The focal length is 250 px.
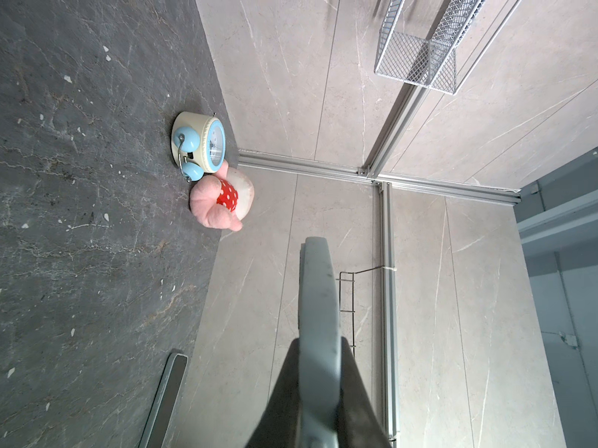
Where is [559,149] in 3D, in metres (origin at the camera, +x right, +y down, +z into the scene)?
(0.682, -0.182, 0.589)

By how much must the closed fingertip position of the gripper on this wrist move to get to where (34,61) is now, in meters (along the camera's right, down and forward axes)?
(-0.195, -0.155, 0.096)

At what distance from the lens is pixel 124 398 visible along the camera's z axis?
36.4cm

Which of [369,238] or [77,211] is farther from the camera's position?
[369,238]

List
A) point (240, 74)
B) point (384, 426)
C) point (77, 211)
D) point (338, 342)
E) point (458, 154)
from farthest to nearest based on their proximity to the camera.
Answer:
point (458, 154) > point (384, 426) > point (240, 74) > point (77, 211) > point (338, 342)

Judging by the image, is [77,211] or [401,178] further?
[401,178]

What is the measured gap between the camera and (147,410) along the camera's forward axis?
0.430 meters

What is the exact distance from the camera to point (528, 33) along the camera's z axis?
371mm

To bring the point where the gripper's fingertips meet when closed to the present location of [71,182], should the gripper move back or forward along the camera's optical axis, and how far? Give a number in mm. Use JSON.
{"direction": "forward", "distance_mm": 140}

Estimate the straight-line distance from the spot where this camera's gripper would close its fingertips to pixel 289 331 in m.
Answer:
0.610

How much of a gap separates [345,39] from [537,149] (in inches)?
23.14

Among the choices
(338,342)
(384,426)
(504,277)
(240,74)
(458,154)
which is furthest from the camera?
(504,277)

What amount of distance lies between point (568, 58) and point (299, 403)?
66.0cm

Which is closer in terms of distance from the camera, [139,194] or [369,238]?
[139,194]

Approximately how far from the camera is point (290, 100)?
1.906 feet

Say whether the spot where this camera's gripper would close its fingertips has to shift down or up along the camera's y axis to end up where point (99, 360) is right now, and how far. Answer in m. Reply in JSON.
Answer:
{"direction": "down", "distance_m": 0.093}

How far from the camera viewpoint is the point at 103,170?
0.876ft

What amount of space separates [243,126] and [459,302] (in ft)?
2.530

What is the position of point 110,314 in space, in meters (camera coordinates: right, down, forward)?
(-0.211, 0.095, 0.309)

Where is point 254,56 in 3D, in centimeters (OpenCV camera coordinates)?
(-8.5, -31.0, 49.4)

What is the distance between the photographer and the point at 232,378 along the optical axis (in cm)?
63.0

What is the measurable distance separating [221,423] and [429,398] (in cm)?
50.0

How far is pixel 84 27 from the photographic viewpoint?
0.223 metres

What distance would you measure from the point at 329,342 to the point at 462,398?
2.594 ft

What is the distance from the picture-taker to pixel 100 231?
0.276 m

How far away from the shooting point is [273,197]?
0.785m

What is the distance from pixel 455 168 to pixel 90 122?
827mm
